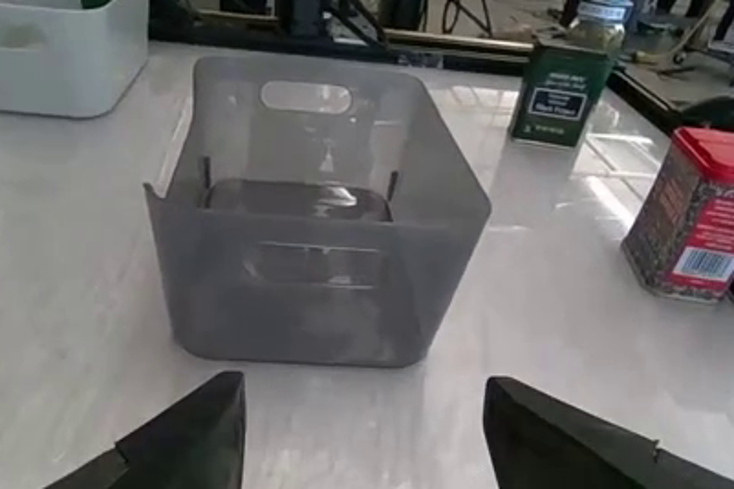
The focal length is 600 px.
If the red-lidded tin at [722, 185] is the target, which direction of camera turn would worsen the aim, left or right?
A. right
B. left
B. left
In a left-right mirrored copy of this photo, which side shows the red-lidded tin at [722, 185], right or left?
A. left
B. right
A. left
